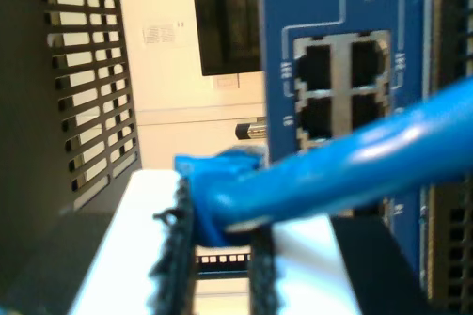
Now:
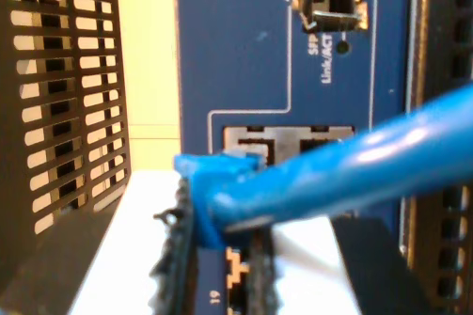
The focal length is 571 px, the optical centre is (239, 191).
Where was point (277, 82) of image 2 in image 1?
[333, 0]
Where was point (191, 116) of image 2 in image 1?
[269, 31]
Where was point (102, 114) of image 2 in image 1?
[108, 87]
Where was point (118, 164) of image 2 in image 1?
[126, 134]
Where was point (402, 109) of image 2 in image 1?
[424, 15]
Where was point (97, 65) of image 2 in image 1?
[103, 40]
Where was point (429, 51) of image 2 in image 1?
out of view
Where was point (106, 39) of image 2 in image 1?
[108, 17]
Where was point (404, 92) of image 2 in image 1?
[426, 1]
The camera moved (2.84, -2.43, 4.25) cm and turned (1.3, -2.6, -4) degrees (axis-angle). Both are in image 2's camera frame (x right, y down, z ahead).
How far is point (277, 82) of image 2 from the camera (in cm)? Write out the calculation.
Match in image 1: (333, 0)
Lens distortion: small
Without the rotation = (333, 0) rotated by (-1.3, 2.6, 4) degrees = (372, 21)
Parallax in x = 372 - 277 = 95 px
Pixels from centre = 372 - 239 = 133 px
Depth = (focal length × move right - pixels from centre × move ahead) / parallax = (571 × 2.84 - 133 × 4.25) / 95 = (1621.64 - 565.25) / 95 = 1056.39 / 95 = 11.1 cm
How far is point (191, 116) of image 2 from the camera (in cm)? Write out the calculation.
Match in image 1: (269, 31)
Lens distortion: small
Without the rotation = (269, 31) rotated by (-1.3, 2.6, 4) degrees = (305, 48)
Parallax in x = 305 - 191 = 114 px
Pixels from centre = 305 - 239 = 66 px
Depth = (focal length × move right - pixels from centre × move ahead) / parallax = (571 × 2.84 - 66 × 4.25) / 114 = (1621.64 - 280.5) / 114 = 1341.14 / 114 = 11.8 cm
